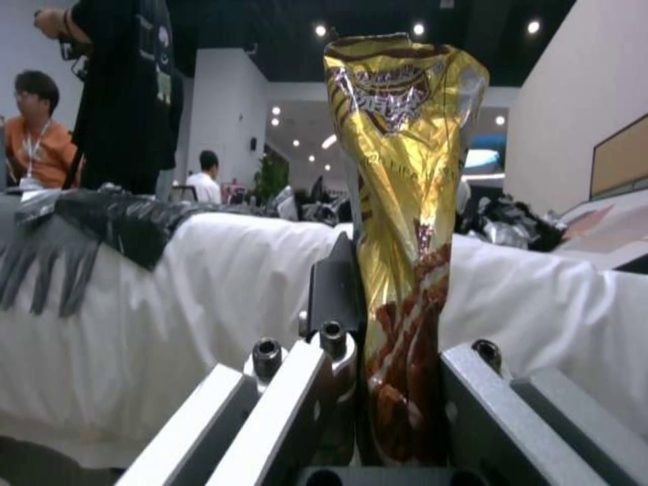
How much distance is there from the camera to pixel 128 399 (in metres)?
0.500

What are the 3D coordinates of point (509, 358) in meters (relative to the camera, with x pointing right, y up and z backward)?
(0.204, -0.095, -0.362)

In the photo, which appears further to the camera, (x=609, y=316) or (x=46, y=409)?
(x=46, y=409)

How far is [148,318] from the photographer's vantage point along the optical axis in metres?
0.493

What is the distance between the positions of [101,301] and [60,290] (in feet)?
0.313

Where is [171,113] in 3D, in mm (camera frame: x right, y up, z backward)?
(-722, 460, -1544)

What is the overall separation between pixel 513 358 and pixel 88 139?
62.94 inches

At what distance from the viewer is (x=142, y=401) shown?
495 millimetres

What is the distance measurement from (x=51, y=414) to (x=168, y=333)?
267 mm

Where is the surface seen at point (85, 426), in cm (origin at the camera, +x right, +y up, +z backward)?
(-38.2, -21.9, -52.3)

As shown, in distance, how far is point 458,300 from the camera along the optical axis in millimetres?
399

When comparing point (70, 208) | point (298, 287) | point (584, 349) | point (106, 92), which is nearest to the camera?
point (584, 349)

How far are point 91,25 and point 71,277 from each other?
1034 millimetres

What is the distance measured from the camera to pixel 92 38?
4.029 ft

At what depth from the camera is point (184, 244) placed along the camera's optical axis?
510 millimetres

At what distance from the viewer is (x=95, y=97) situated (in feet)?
4.371

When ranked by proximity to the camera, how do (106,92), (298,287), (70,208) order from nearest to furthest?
(298,287) → (70,208) → (106,92)

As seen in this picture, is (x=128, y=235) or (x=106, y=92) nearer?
(x=128, y=235)

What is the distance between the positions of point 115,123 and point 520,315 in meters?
1.523

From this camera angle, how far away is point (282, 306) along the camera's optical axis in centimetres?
44.9

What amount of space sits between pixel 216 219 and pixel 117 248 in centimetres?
16.7

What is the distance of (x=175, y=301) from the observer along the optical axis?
19.17 inches

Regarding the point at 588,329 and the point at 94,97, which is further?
the point at 94,97
